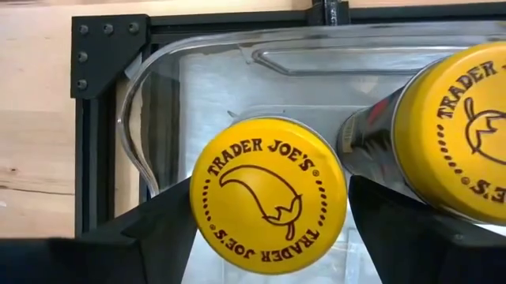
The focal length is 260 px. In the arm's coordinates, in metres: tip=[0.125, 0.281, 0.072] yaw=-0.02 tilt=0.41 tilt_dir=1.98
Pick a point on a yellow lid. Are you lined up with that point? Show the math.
Yellow lid: pixel (267, 188)
Going straight down, the gripper lands at: (278, 188)
Offset right in the picture ≈ 0.000 m
Offset up in the picture ≈ 0.006 m
Picture right, in the arm's axes = (cos(yaw), sin(yaw)) = (cos(-0.02), sin(-0.02)) = (1.000, -0.020)
Picture up, in the arm's axes = (-sin(yaw), cos(yaw)) = (0.020, 1.000)
Move = offset right × picture right + offset up × picture up = 0.000 × (1.000, -0.020) + 0.006 × (0.020, 1.000) = (0.000, 0.006) m
New position = tip + move = (0.125, 0.281) + (0.000, 0.006) = (0.125, 0.287) m
Distance to move = √(0.000² + 0.006²) = 0.006 m
Lined up (within 0.02 m)? 0.006 < 0.02, so yes
